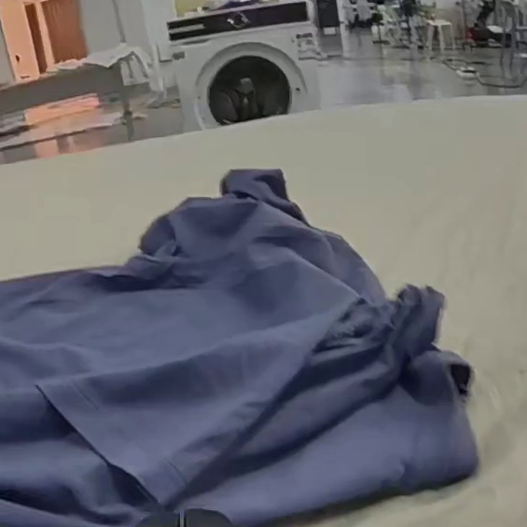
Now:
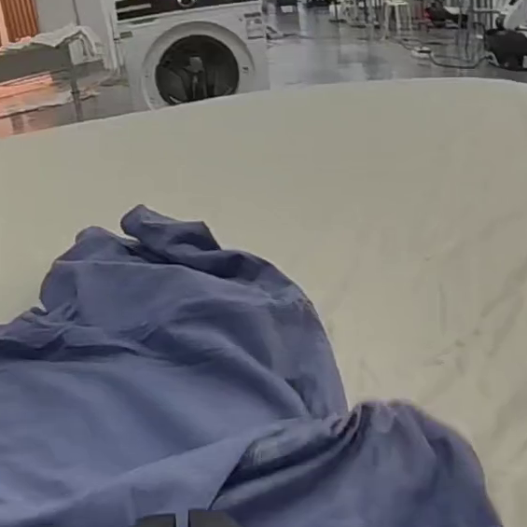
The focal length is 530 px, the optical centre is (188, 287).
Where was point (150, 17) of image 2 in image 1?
[203, 37]
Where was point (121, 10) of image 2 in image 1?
[174, 31]
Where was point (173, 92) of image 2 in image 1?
[224, 113]
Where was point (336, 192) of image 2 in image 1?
[414, 206]
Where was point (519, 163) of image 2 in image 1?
out of view
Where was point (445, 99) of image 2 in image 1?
[505, 116]
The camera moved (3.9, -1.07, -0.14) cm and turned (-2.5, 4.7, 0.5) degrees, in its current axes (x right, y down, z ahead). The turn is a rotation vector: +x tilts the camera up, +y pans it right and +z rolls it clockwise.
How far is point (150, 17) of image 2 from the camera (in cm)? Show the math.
In image 1: (203, 37)
Lens distortion: too large to triangulate
Estimated depth ≈ 195.9 cm
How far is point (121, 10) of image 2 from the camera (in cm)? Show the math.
In image 1: (174, 31)
Lens distortion: too large to triangulate
Estimated depth ≈ 195.4 cm
